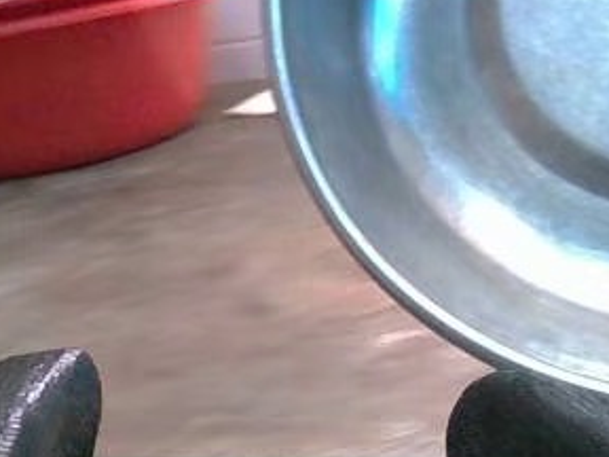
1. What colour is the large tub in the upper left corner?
The tub is red.
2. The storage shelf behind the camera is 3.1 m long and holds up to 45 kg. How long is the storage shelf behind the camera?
The storage shelf is 3.1 m long.
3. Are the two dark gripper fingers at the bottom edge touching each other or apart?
Spread apart
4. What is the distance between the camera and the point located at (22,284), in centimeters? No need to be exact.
34
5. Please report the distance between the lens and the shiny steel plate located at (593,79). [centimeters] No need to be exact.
17
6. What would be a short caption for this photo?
Shiny round metal dish up close
